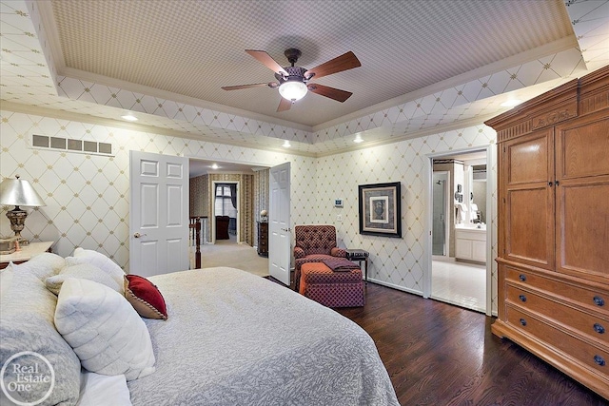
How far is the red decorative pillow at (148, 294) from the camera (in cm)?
157.7
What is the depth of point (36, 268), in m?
1.592
